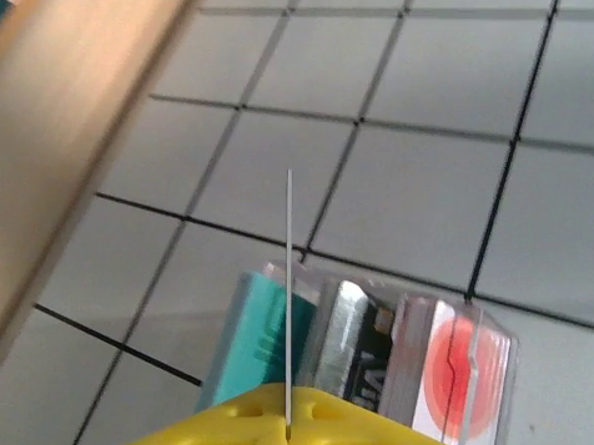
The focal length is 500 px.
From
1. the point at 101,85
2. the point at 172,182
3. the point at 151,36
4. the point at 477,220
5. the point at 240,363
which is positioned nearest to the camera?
the point at 240,363

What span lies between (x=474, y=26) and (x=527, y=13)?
0.108 feet

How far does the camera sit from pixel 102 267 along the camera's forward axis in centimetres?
36.3

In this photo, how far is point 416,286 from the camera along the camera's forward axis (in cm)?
28.0

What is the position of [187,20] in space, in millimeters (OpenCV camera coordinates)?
(-103, -190, 462)

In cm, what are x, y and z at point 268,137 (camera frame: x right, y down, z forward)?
(-2.1, -6.2, 36.4)

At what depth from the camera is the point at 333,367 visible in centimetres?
21.8

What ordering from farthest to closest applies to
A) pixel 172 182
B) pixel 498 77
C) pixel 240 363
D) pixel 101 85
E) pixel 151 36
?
1. pixel 151 36
2. pixel 101 85
3. pixel 172 182
4. pixel 498 77
5. pixel 240 363

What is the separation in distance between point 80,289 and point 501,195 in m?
0.296

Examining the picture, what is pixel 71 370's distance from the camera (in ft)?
1.087

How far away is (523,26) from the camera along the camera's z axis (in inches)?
13.12

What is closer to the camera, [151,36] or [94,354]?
[94,354]

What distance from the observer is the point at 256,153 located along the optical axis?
362 millimetres

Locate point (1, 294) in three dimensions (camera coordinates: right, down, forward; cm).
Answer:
(-23.8, 5.8, 38.5)

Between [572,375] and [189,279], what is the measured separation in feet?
0.748

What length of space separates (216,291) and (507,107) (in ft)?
0.710

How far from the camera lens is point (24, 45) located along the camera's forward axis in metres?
0.367

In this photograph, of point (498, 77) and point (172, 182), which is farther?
point (172, 182)

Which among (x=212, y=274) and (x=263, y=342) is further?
(x=212, y=274)

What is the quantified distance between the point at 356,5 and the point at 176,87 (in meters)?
0.163

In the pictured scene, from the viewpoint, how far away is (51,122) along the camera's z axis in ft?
1.303

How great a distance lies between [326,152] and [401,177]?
0.186 ft

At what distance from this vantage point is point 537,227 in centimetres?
27.2
